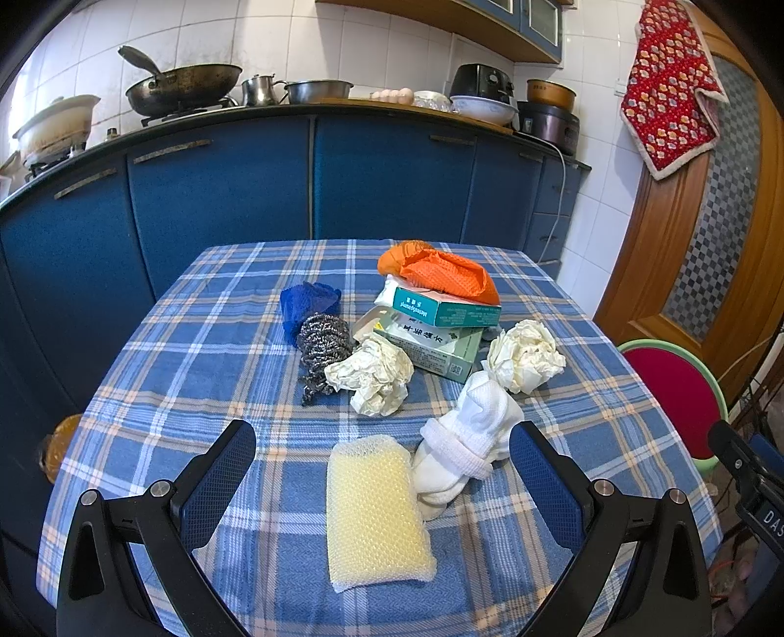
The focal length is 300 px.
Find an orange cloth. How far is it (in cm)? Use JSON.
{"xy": [455, 275], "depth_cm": 24.2}
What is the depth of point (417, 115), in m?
0.569
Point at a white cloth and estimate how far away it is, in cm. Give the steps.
Location: (379, 370)
Edge pixels: (352, 353), (401, 403)
Size in pixels = √((401 − 352)² + (403 − 353)²) = 70 px
Real size ≈ 4.8 cm
Distance from the camera = focal length × real size ÷ size in pixels = 300 × 4.8 ÷ 70 = 20.6 cm
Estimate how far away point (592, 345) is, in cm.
29.0
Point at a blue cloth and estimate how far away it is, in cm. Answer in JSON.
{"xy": [306, 299], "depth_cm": 26.1}
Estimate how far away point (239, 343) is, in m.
0.261
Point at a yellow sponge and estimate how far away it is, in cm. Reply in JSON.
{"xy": [377, 534], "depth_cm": 12.1}
